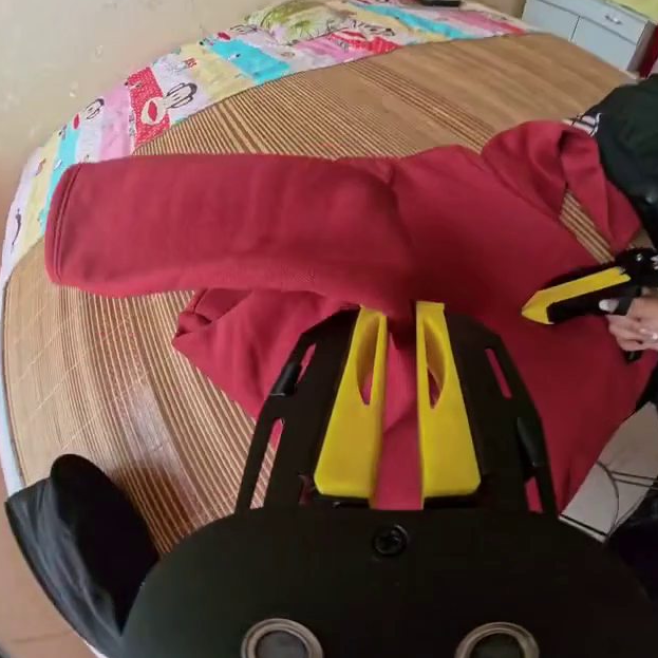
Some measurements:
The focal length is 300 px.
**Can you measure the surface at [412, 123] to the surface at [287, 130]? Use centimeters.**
around 25.4 centimeters

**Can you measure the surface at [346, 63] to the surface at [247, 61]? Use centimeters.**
around 35.1 centimeters

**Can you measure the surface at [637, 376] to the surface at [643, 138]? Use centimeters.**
around 39.2 centimeters

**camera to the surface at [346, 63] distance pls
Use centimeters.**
around 65.0 centimeters

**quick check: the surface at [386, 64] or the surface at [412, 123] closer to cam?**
the surface at [412, 123]

